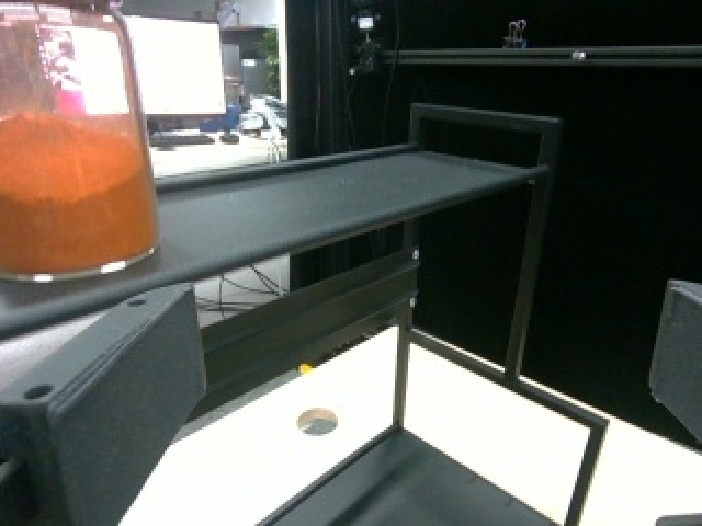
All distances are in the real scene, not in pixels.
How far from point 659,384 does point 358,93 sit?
1.41m

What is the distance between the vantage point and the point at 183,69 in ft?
5.88

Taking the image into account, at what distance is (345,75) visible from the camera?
1.30m

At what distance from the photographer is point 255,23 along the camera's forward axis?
1.80 meters

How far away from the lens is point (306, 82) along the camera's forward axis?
1292 millimetres

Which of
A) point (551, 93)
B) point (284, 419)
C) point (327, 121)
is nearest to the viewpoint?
point (284, 419)

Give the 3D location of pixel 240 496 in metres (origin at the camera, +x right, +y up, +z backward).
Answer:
(-0.104, -0.222, -0.460)

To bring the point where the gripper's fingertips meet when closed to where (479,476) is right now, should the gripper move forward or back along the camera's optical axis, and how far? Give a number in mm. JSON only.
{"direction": "forward", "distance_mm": 337}

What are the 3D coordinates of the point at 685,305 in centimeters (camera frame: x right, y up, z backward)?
(6.1, -0.8, -8.2)

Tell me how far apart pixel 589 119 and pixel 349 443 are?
86.3 centimetres

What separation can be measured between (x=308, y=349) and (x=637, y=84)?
0.92 metres

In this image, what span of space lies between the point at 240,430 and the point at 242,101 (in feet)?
5.94

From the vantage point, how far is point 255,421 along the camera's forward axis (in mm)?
556

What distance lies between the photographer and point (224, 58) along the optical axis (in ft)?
6.17

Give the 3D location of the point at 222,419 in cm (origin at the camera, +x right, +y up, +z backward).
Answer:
(-14.6, -18.1, -56.1)

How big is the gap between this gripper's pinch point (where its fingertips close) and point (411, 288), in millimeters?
324

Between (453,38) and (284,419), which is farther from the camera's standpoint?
(453,38)

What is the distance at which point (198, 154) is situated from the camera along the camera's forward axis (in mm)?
1707

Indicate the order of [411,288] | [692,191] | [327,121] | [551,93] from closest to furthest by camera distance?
[411,288], [692,191], [551,93], [327,121]

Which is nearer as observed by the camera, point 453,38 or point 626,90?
point 626,90

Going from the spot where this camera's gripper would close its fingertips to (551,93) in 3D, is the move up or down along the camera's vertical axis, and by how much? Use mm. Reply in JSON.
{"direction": "up", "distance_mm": 395}

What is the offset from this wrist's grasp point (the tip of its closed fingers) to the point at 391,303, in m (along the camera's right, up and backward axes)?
(0.018, -0.028, -0.309)

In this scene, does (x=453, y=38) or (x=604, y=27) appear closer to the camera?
(x=604, y=27)

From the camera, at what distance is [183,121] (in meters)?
1.93

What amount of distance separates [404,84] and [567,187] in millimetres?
572

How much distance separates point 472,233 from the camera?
118.4cm

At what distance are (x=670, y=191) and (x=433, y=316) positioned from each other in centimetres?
68.0
